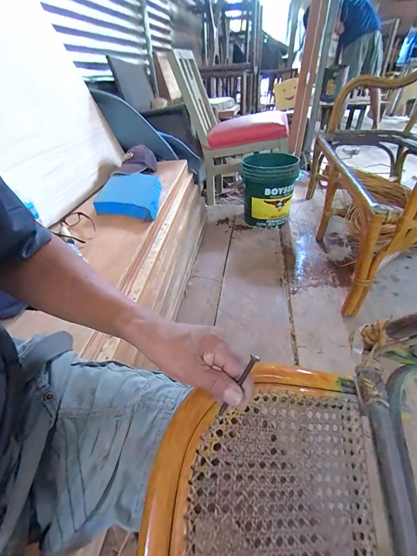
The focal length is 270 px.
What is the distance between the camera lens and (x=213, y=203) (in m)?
1.83

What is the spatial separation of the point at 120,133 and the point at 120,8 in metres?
1.17

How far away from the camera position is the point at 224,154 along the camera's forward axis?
5.158 feet

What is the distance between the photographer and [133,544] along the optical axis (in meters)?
0.53

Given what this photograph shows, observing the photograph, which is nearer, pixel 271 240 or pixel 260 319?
pixel 260 319

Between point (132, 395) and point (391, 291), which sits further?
point (391, 291)

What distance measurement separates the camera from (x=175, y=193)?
1.16 meters

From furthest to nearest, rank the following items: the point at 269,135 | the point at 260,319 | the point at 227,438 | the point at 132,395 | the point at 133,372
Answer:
the point at 269,135, the point at 260,319, the point at 133,372, the point at 132,395, the point at 227,438

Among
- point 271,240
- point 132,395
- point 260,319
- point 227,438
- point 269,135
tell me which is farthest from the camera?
point 269,135

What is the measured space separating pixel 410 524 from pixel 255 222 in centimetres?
134.3

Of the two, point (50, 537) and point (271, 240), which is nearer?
point (50, 537)

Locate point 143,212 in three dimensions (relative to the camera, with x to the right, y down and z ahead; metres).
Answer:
(-0.220, -0.220, 0.909)

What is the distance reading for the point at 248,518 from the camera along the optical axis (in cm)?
27.0

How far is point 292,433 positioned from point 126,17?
2757 mm

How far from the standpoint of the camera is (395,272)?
1117mm

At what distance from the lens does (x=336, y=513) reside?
0.30m

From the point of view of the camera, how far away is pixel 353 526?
0.997 feet

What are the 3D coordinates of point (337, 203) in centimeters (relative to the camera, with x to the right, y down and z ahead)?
(61.3, -35.2, 127.8)

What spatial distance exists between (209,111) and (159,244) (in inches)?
51.82

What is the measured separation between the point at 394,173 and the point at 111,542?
78.44 inches

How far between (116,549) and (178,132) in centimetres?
183.3

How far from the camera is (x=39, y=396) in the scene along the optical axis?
0.30 metres

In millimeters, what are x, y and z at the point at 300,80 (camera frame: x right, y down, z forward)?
(777, -1657, 2266)
